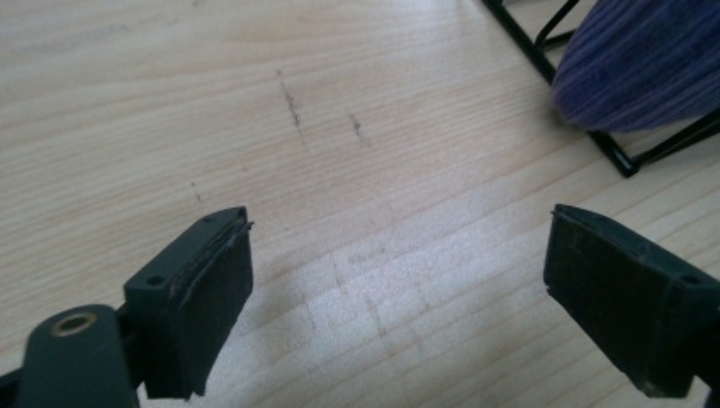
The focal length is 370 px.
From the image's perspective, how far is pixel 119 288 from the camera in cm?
12.2

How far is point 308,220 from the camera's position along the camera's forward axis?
5.17 inches

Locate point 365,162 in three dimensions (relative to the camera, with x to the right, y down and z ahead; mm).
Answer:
(2, -16, 140)

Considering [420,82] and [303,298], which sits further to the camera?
[420,82]

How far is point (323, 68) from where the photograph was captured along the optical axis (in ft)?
0.51

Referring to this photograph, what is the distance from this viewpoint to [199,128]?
0.477ft

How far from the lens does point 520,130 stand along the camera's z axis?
0.14m

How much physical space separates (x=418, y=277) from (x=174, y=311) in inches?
3.19

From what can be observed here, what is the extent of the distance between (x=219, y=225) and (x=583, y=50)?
0.12m

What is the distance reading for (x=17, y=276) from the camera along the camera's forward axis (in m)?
0.12

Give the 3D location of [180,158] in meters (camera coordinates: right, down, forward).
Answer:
(-0.069, -0.017, 0.140)

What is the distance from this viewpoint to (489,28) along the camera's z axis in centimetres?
16.6

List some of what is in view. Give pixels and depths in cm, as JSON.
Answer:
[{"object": "cloth", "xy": [637, 68], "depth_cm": 10.7}]

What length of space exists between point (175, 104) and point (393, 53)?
0.09 m

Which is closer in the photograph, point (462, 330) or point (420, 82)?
point (462, 330)

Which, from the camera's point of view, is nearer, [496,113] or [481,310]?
[481,310]

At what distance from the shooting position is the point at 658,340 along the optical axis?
6.6 cm

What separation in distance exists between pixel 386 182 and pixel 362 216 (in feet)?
0.05
